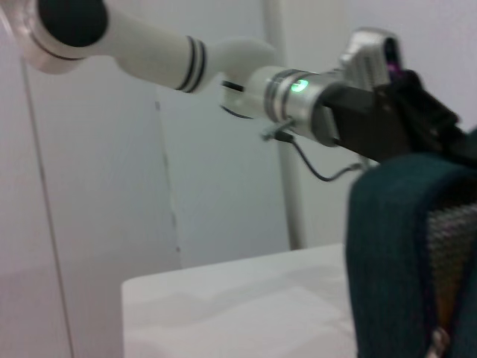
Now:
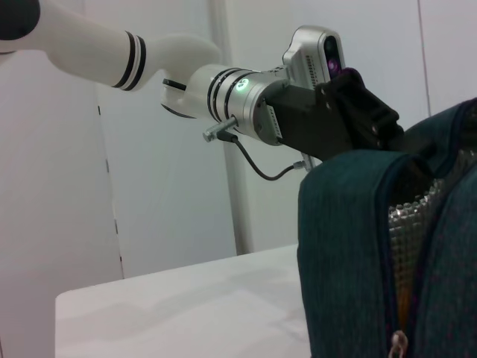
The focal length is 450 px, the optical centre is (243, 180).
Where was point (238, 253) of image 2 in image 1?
[291, 248]
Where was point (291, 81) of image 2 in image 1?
[349, 83]
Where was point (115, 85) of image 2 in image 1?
[177, 87]
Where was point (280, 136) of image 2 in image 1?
[337, 138]
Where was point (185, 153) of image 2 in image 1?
[240, 149]
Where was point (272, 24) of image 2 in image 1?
[329, 19]
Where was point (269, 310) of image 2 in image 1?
[323, 308]
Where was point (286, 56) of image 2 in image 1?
[344, 58]
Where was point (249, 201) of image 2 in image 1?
[302, 197]
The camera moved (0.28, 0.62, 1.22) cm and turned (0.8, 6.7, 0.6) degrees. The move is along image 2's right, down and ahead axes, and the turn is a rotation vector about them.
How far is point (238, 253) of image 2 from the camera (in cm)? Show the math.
Same point in image 1: (291, 248)
Lens distortion: small
Corrected for the turn = (291, 248) rotated by (-0.8, -6.7, -0.6) degrees = (239, 254)
Disparity in x = 239 − 238 = 1 px, too small to triangulate
Depth by eye ≈ 144.7 cm
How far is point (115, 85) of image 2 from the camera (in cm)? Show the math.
Same point in image 1: (177, 87)
Lens distortion: small
Corrected for the turn = (177, 87) rotated by (-0.8, -6.7, -0.6) degrees = (121, 92)
Disparity in y = 92 − 85 = 7 px, too small to triangulate
Depth by eye ≈ 49.5 cm
